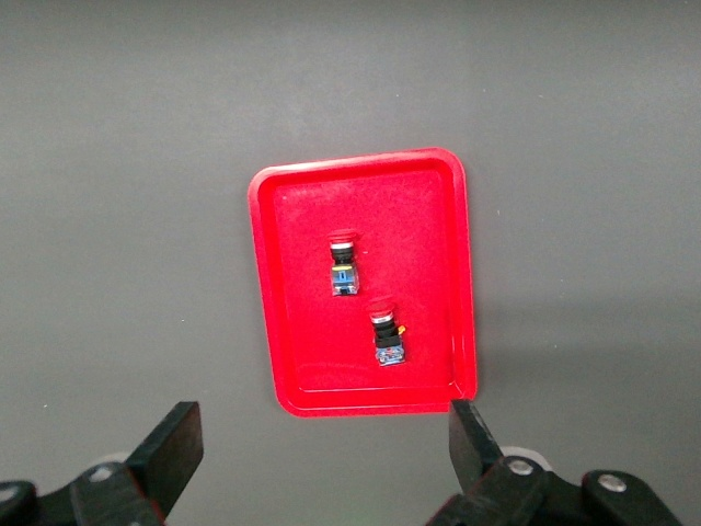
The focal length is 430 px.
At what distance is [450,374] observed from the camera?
56.2cm

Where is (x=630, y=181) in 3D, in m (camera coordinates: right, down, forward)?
(0.327, -0.102, 0.497)

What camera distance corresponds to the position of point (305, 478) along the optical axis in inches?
24.22

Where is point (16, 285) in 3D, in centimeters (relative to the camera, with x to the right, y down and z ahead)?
(-49.3, 2.6, 61.6)

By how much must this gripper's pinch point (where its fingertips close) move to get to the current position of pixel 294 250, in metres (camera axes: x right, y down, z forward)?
(-0.068, -0.085, 0.395)

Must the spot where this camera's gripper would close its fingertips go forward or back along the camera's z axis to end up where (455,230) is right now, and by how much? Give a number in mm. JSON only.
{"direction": "forward", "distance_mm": 346}

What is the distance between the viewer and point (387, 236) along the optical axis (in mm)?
541

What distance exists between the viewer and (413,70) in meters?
0.505

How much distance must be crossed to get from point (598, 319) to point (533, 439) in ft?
0.595

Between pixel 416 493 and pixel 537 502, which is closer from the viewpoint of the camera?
pixel 537 502

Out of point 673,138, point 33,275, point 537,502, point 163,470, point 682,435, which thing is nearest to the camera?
point 537,502

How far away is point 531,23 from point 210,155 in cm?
41.8

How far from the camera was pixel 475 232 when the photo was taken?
0.529 metres

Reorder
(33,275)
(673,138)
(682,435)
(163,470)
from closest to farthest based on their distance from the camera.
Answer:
(163,470)
(673,138)
(682,435)
(33,275)

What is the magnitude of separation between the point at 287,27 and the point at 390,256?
1.010 feet

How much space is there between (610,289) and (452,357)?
0.211m

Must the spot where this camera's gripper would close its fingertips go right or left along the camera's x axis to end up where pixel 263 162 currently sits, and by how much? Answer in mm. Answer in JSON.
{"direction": "left", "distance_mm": 106}

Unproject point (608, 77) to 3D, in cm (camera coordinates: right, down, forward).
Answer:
(29.2, -21.8, 48.2)

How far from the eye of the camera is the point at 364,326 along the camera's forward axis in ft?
1.856

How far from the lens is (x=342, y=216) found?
54.4 centimetres

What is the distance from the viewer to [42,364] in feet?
2.079

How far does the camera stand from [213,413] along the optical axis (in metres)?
0.615

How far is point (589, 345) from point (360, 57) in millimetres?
457

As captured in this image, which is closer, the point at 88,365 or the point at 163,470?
the point at 163,470

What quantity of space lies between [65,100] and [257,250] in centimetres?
33.1

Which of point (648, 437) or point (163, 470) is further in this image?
point (648, 437)

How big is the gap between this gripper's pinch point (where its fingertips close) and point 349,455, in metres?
0.481
